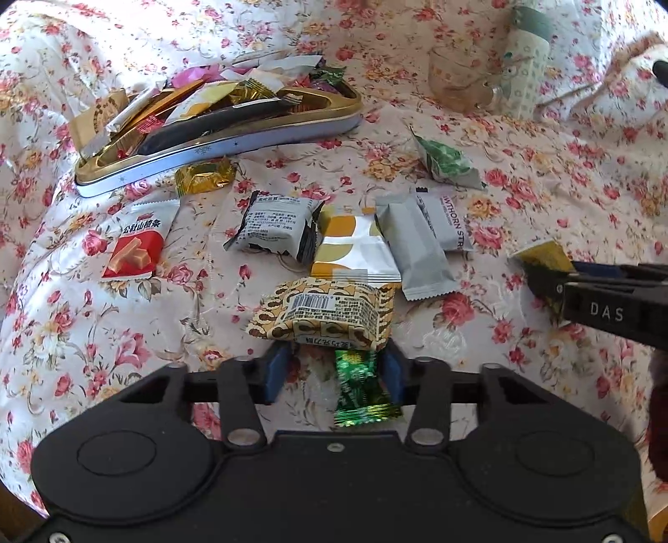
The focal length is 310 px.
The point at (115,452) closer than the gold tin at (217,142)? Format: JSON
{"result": true}

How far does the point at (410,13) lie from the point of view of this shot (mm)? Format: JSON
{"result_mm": 300}

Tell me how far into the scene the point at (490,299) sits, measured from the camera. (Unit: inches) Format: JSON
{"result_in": 7.5}

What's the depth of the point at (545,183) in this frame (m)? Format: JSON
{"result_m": 0.270}

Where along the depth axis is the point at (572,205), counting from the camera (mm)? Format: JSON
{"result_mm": 254}

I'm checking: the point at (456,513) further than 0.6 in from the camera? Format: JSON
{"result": true}

